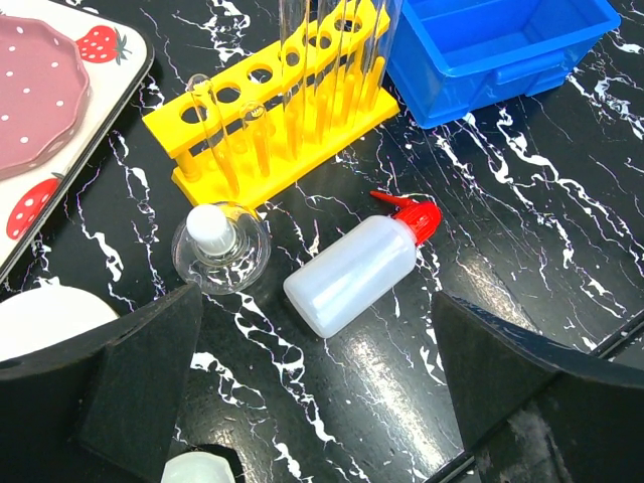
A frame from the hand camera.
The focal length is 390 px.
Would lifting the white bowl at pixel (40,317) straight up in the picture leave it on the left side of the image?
Yes
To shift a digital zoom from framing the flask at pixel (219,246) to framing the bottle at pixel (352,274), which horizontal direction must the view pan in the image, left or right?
Right
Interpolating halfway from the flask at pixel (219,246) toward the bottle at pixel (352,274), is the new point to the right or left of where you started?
Right
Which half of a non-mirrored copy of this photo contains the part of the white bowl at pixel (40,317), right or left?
Left
